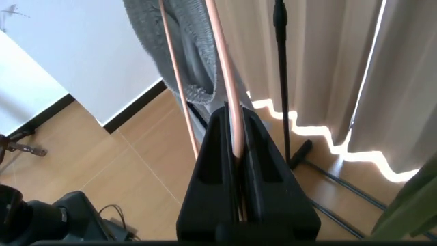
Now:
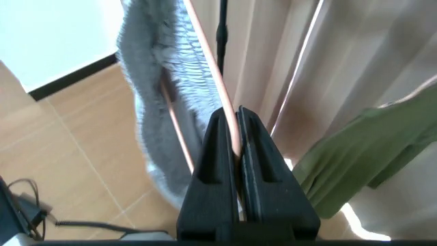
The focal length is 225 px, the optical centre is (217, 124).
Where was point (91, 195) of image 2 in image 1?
[169, 215]
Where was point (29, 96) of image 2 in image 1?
[104, 130]
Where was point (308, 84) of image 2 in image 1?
[396, 51]
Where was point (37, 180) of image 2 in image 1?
[121, 205]
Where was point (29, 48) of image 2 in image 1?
[98, 88]
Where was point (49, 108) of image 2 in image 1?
[121, 138]
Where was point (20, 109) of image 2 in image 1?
[99, 143]
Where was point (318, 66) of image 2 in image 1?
[408, 24]
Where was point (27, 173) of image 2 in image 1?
[112, 199]
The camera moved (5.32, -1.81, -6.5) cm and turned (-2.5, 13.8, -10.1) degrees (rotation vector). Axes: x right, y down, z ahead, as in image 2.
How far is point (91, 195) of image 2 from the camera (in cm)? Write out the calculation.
In image 1: (169, 215)
Lens distortion: small
Without the rotation = (169, 215) rotated by (2.5, -13.8, 10.1) degrees = (93, 196)
Shift in x = 93 - 91 = 2 px, too small to triangulate
Depth by eye ~ 120.3 cm
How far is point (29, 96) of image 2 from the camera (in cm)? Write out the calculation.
In image 1: (104, 130)
Lens distortion: small
Without the rotation = (104, 130) rotated by (2.5, -13.8, 10.1) degrees = (27, 92)
Shift in y = 92 - 96 = -4 px, too small to triangulate
Depth by eye ~ 160.6 cm
